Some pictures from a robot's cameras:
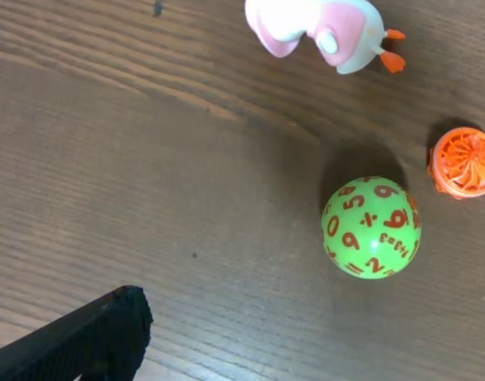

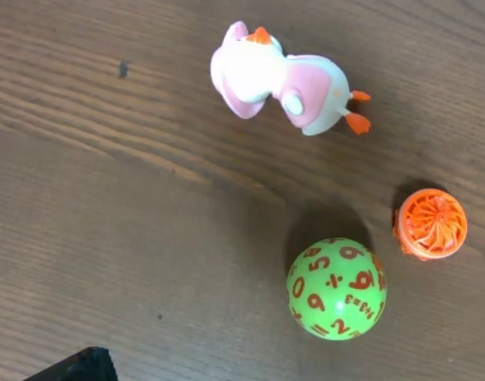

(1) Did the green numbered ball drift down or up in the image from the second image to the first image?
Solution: up
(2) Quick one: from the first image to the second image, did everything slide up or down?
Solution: down
